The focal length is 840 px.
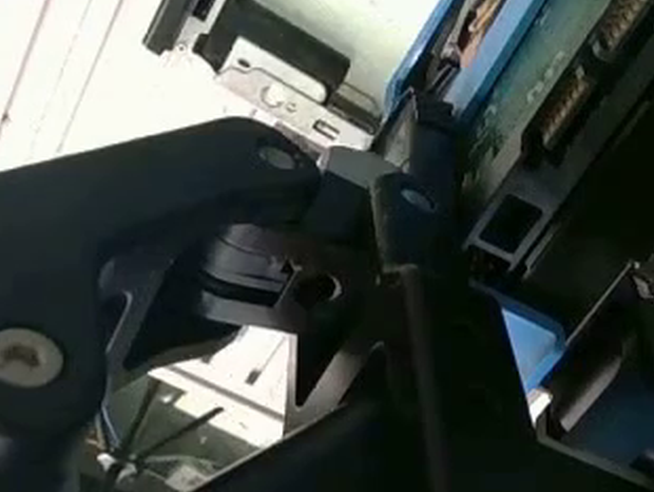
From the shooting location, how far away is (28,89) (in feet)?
1.914

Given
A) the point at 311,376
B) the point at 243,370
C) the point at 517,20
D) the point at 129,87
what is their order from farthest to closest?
1. the point at 243,370
2. the point at 129,87
3. the point at 517,20
4. the point at 311,376

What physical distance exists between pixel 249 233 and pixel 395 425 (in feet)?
0.120

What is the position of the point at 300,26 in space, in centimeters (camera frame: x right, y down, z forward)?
(-1.0, -9.2, 35.5)

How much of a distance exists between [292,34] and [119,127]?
0.872ft

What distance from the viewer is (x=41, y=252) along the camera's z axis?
83mm

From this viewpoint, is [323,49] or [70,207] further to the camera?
[323,49]

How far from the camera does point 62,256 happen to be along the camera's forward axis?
0.083 m

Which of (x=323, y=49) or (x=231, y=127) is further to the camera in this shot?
(x=323, y=49)

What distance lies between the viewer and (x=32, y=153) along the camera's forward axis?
614 millimetres

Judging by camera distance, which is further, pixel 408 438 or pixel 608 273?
pixel 608 273

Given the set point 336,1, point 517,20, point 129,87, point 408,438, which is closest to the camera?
point 408,438

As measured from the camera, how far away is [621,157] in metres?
0.112

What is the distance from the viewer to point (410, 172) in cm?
13.0

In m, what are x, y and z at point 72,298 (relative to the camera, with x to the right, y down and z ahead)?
(-0.023, 0.005, 0.079)

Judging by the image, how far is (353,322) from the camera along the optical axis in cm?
11.2

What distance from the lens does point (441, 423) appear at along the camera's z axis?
76 mm

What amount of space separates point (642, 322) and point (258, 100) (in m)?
0.270

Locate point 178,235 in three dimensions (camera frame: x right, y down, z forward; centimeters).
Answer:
(-1.6, -0.1, 9.6)

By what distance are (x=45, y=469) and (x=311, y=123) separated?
30.5 centimetres

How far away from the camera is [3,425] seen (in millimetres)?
67

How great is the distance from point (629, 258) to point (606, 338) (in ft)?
0.042

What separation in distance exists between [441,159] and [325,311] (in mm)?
39
